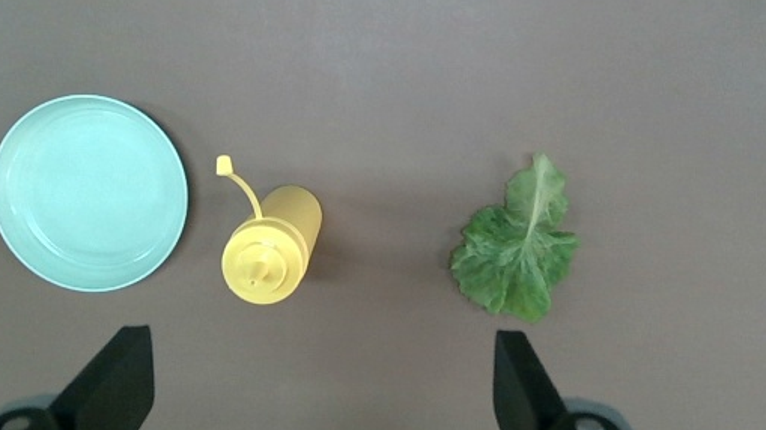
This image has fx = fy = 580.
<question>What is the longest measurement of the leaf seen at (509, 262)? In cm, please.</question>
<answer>15.3</answer>
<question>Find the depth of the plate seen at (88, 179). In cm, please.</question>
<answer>58.8</answer>
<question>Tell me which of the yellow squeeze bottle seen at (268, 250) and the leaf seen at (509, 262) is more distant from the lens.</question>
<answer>leaf</answer>
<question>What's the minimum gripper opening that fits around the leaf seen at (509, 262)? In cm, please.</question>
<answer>10.7</answer>
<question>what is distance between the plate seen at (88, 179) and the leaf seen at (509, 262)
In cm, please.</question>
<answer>43.4</answer>
